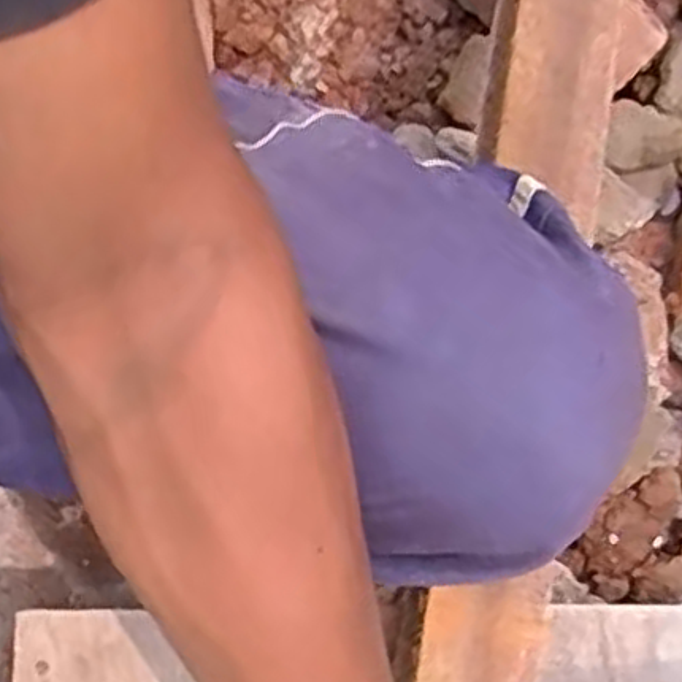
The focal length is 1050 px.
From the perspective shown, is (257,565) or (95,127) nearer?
(95,127)

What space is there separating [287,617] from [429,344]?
3.75 inches

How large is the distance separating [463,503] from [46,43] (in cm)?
19.4

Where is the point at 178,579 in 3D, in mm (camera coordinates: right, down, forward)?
(-47, 70, 303)

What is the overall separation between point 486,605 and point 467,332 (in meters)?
0.17

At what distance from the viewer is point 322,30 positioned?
0.80 m

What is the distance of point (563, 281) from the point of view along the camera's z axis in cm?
34.8

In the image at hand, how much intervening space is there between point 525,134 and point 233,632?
337 mm

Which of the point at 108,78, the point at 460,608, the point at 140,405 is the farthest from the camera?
the point at 460,608

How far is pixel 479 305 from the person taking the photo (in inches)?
13.15

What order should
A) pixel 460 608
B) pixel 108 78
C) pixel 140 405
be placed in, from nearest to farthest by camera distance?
pixel 108 78 < pixel 140 405 < pixel 460 608

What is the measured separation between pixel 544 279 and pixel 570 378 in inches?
1.37

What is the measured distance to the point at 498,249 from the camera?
35.2 cm

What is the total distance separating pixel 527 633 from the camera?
0.46 m

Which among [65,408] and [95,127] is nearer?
[95,127]

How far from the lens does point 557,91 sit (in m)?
0.55

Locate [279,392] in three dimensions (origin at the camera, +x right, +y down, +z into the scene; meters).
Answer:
(-0.016, 0.014, 0.283)

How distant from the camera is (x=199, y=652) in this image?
317 mm

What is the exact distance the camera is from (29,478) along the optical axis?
1.381ft

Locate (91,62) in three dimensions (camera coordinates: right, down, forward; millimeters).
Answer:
(-51, -56, 226)

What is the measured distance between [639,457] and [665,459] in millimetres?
18

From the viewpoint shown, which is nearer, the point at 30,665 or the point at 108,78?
the point at 108,78

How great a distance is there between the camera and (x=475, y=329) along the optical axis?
13.07 inches
